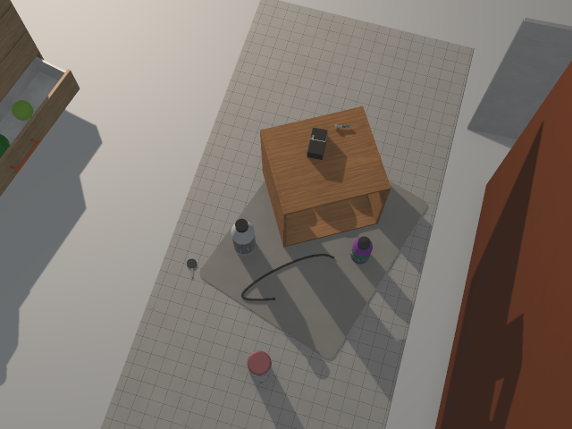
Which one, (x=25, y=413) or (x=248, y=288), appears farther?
(x=25, y=413)

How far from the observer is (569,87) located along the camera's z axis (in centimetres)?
185.9

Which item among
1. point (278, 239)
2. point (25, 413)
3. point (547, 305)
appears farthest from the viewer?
point (25, 413)

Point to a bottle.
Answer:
(243, 237)

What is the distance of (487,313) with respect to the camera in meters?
2.090

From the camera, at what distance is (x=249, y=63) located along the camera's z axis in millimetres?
1951

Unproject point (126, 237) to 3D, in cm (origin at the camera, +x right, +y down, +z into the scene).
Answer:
(-59.8, 8.5, 264.2)

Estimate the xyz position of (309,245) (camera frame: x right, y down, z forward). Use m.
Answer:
(0.059, 0.077, 1.762)

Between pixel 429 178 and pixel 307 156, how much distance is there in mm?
407

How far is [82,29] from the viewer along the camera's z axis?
2967 millimetres

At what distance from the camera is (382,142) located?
186.7 centimetres

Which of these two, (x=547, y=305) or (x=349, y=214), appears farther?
(x=349, y=214)

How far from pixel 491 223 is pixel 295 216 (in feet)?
3.041

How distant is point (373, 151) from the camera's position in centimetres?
159.7

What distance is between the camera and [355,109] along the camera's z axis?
1634 mm

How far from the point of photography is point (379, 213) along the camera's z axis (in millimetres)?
1706

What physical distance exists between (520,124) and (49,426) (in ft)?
6.648

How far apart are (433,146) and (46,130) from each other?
1.485 meters
